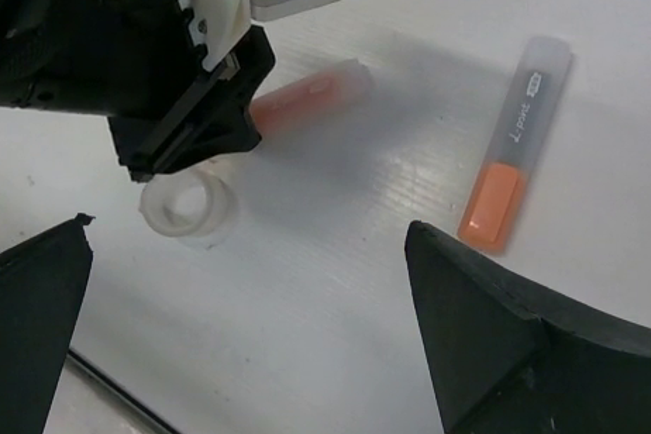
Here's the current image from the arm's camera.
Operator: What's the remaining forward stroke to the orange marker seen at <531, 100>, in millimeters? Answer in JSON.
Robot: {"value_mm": 130}
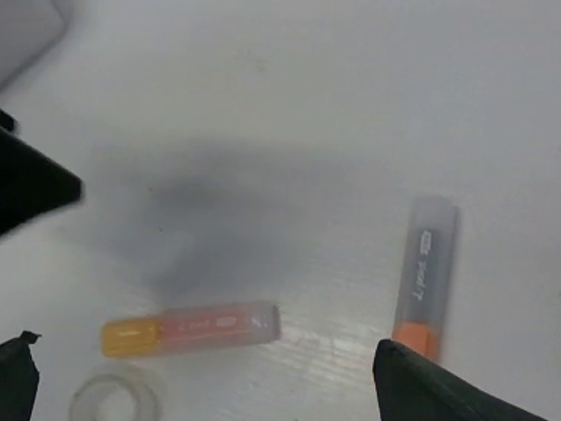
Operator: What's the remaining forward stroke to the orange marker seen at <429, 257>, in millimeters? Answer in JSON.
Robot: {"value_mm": 136}
